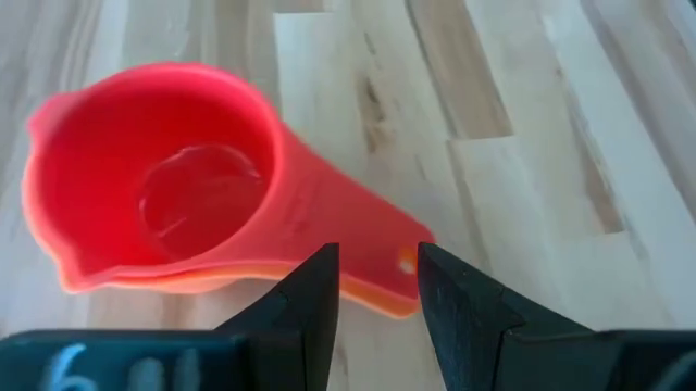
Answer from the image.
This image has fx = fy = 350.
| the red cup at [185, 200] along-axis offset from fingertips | 2.1 in |
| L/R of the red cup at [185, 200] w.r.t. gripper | left |
